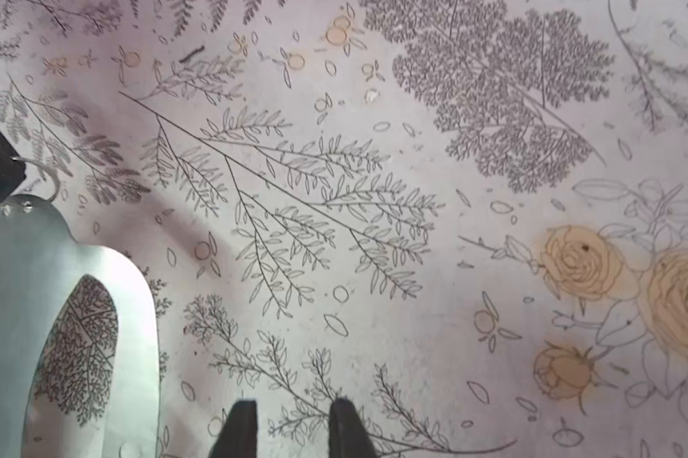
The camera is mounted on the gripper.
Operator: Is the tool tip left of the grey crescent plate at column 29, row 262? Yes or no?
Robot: no
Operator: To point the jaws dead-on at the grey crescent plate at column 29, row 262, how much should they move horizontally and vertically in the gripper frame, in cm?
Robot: left 9.6 cm, down 2.1 cm
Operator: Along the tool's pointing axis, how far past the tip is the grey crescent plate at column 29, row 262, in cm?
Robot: 7.9 cm
